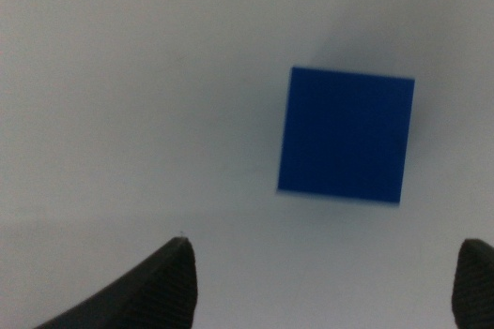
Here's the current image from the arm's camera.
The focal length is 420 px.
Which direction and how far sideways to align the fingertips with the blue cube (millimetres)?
12 right
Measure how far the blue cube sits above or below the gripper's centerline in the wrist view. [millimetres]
24 up
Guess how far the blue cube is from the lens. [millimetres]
166
